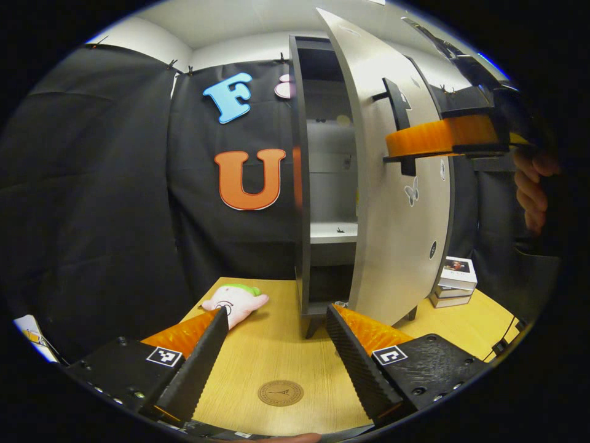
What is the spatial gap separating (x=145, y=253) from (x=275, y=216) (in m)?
0.60

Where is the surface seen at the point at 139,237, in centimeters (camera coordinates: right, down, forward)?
(-63.6, 7.2, 62.0)

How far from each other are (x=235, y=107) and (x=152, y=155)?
0.46 meters

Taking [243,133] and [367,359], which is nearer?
[367,359]

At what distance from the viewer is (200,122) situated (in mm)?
745

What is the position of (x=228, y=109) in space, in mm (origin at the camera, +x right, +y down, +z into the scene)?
(-300, -607, 752)

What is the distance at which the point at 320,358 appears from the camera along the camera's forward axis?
37.1 centimetres

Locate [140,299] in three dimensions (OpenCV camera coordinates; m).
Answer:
(-0.669, 0.389, 0.598)

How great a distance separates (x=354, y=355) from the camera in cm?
8.1

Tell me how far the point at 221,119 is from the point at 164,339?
0.96 m

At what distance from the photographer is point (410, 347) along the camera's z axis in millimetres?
67

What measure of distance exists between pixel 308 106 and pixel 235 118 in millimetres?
378

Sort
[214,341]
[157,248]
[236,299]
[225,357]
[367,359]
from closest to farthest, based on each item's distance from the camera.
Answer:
1. [367,359]
2. [214,341]
3. [225,357]
4. [236,299]
5. [157,248]

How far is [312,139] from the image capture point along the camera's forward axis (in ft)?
1.95

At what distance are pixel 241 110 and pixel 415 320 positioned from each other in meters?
1.16

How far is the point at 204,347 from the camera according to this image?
0.08 metres

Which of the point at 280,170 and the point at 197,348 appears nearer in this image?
the point at 197,348

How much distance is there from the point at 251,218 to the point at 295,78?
2.039 ft

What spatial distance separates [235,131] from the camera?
0.77 m

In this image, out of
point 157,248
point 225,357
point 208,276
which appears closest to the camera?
point 225,357

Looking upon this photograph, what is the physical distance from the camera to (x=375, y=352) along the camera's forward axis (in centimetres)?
7.2

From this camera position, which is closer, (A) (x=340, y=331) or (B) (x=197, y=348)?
(B) (x=197, y=348)

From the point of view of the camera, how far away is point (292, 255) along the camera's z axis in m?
0.83
